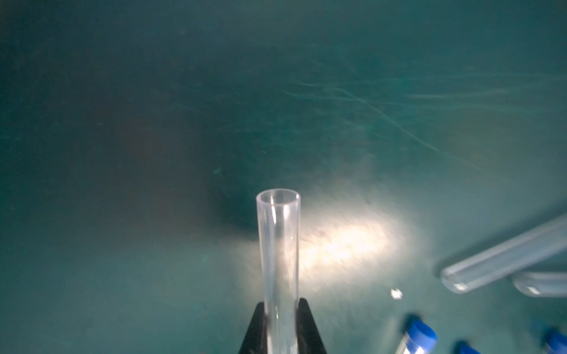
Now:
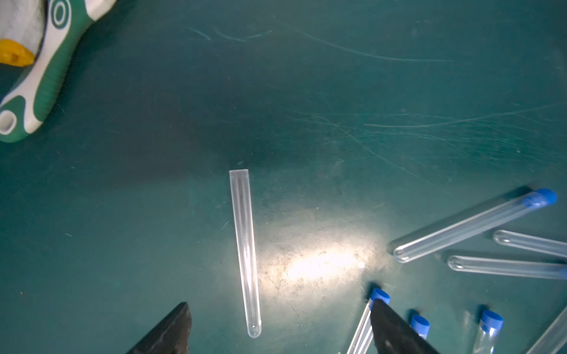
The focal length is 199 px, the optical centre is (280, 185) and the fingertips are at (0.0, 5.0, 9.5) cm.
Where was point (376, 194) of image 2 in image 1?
[420, 198]
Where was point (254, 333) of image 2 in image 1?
out of view
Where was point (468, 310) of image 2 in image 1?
[533, 335]
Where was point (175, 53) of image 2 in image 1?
out of view
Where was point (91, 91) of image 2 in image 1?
out of view
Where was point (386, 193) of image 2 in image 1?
[433, 196]
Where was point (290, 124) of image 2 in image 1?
[290, 105]
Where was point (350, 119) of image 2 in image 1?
[384, 89]
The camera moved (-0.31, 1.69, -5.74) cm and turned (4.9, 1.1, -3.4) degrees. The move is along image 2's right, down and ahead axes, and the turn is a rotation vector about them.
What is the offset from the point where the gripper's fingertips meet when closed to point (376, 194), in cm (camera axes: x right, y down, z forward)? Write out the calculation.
Match in image 1: (420, 198)
Lens distortion: small
Corrected for the turn = (420, 198) rotated by (-4.9, -1.1, 3.4) degrees = (414, 223)
Shift in x = 414 - 376 = 38 px
Pixels from centre = 414 - 280 = 134 px
Depth = (focal length · move right - pixels from centre · move ahead) / shift = (199 · (-0.31) - 134 · (-5.74)) / 38 = (-61.69 - (-769.16)) / 38 = 707.47 / 38 = 18.6 cm
Right of the camera = (x - centre x) · depth / focal length = (376 - 280) · 18.6 / 199 = 9.0 cm
Down from the camera = (y - centre y) · depth / focal length = (194 - 185) · 18.6 / 199 = 0.8 cm
From the fingertips = (right, down, depth) - fingertips = (9.0, 0.8, 18.6) - (0.0, 5.0, 9.5) = (9.0, -4.2, 9.1) cm
If I closed now, would that point be between the fingertips? no
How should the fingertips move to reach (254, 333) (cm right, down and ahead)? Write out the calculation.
Match in image 1: out of view, so can't triangulate
Estimated depth ≈ 19.9 cm
Right of the camera ≈ -2.7 cm
Down from the camera ≈ 13.8 cm
From the fingertips = (right, down, depth) - fingertips = (-2.7, 13.8, 19.9) - (0.0, 5.0, 9.5) = (-2.7, 8.8, 10.4) cm
If I closed now, would that point be between the fingertips? no
